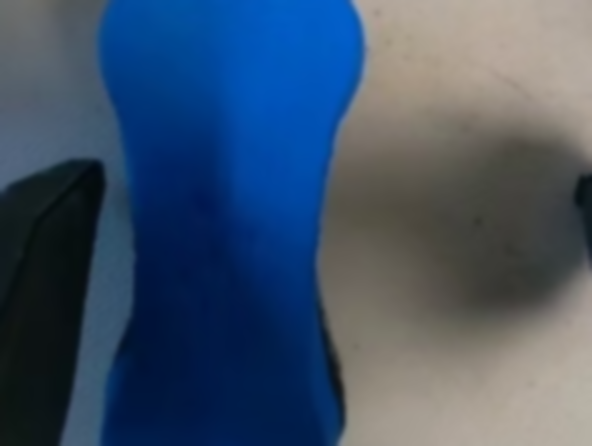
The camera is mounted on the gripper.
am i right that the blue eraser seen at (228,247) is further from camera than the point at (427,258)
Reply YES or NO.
NO

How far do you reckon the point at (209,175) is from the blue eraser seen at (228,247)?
~0.4 inches

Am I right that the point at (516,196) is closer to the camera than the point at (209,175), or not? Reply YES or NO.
NO

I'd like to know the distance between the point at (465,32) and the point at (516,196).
~1.1 inches

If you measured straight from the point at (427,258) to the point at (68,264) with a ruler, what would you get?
~2.3 inches

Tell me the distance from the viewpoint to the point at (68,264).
~4.2 inches

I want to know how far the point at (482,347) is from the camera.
~5.6 inches

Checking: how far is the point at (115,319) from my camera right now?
~5.6 inches

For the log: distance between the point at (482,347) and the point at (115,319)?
~2.4 inches

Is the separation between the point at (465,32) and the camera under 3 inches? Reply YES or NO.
NO

